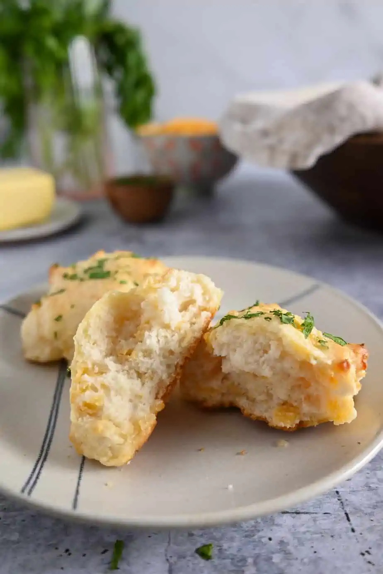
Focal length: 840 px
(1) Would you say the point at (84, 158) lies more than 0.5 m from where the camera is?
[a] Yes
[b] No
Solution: a
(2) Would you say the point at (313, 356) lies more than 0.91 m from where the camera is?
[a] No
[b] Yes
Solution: a
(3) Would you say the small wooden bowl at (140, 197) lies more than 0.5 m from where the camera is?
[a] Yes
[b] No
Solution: a
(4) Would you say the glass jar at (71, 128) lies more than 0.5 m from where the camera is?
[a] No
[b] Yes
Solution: b
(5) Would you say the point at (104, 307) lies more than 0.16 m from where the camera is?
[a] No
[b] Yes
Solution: b
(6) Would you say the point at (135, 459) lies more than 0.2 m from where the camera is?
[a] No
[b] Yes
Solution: b
